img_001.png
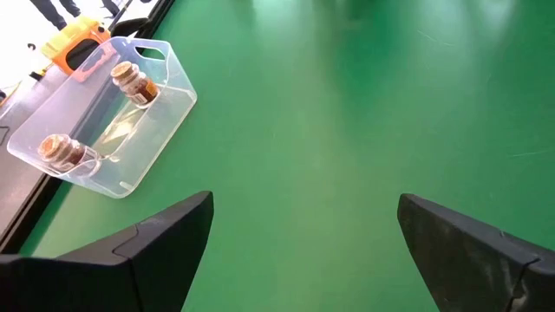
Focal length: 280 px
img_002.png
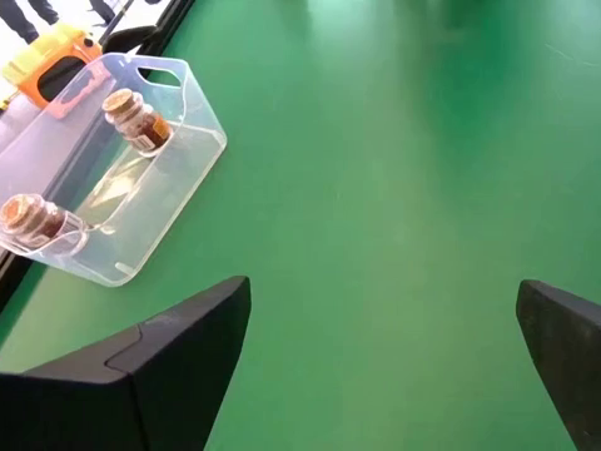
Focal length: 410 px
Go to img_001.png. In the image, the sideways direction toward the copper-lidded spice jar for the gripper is left.
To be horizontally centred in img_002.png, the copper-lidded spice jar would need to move right.
